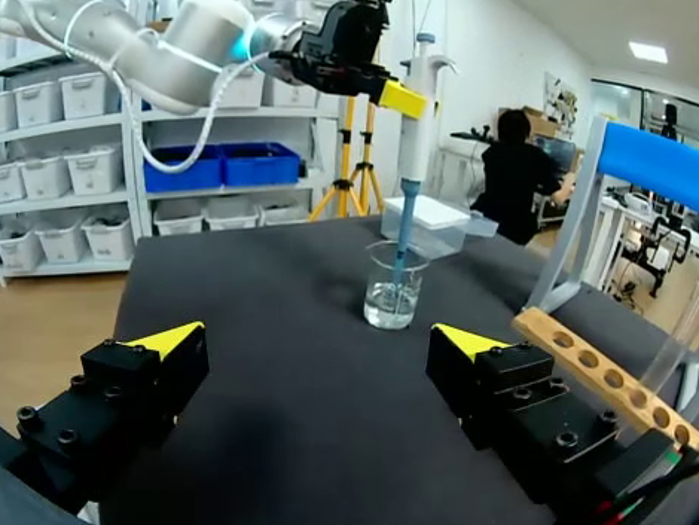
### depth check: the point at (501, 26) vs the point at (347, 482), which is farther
The point at (501, 26)

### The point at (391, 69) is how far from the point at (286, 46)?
229.9 centimetres

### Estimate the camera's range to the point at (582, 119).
385.8 centimetres

